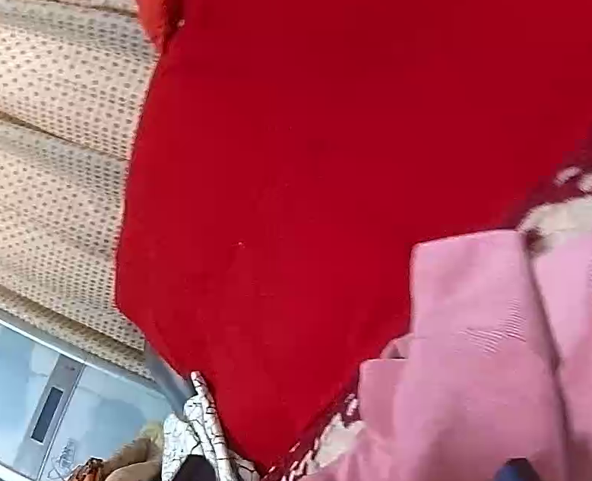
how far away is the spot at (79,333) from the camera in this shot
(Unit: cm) 137.5cm
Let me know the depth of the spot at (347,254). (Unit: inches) 20.2in
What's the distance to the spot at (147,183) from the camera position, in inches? 30.5in
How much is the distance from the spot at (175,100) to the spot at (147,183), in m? 0.180m
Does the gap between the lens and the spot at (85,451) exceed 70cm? yes
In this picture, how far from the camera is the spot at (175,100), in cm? 65.1cm
